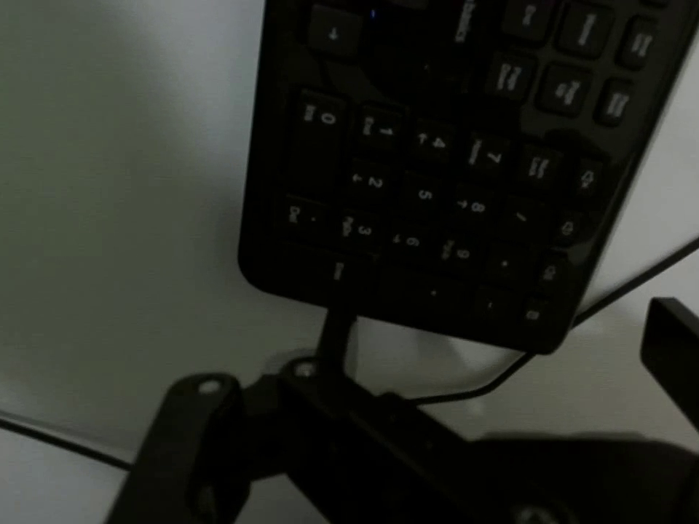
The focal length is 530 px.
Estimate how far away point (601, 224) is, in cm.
19.9
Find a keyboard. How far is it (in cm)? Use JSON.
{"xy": [456, 113], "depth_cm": 18.3}
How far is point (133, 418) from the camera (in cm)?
25.8
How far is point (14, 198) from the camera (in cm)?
20.8
